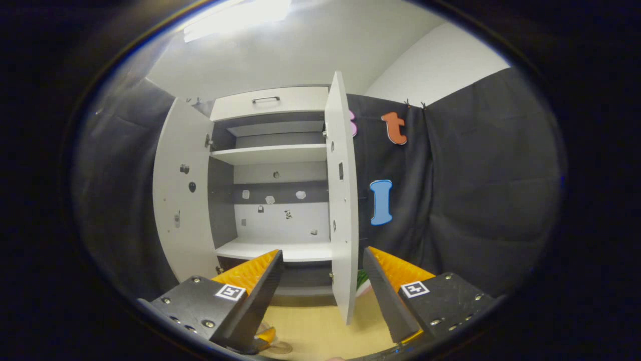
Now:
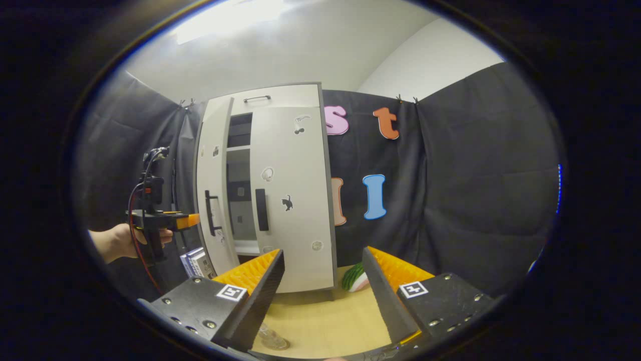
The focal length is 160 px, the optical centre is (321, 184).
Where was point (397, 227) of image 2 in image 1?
[402, 233]
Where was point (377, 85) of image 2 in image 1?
[384, 89]
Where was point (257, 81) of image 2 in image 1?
[264, 82]
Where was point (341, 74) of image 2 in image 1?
[348, 77]
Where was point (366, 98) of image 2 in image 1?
[374, 102]
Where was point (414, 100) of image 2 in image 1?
[422, 105]
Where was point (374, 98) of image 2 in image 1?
[382, 102]
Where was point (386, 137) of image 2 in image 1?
[394, 142]
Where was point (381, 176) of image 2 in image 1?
[388, 182]
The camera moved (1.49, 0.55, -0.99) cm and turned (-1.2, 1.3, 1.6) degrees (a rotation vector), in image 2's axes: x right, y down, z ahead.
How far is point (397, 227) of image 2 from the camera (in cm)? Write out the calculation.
Same point in image 1: (402, 233)
Lens distortion: too large to triangulate
Depth by eye ~ 98.0 cm
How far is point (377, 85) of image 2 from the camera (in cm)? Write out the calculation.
Same point in image 1: (384, 89)
Lens distortion: too large to triangulate
Depth by eye ~ 174.6 cm
